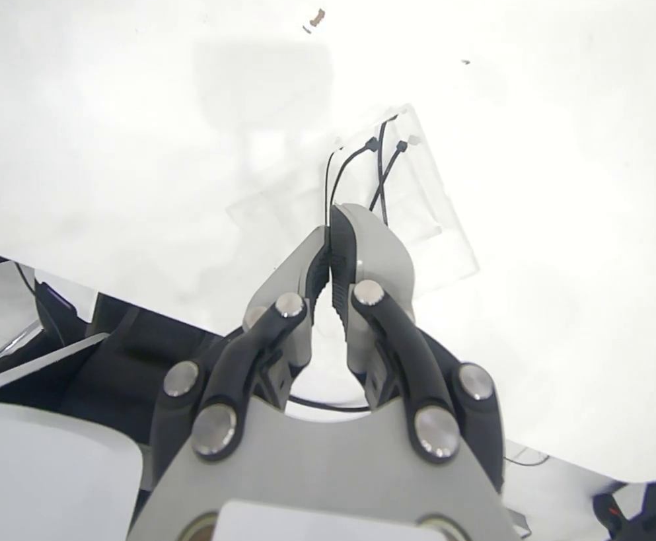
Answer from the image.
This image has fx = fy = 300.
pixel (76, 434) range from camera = 22 cm
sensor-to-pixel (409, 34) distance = 12 cm
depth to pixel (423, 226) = 18 cm
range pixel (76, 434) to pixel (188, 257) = 15 cm
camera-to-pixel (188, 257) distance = 19 cm
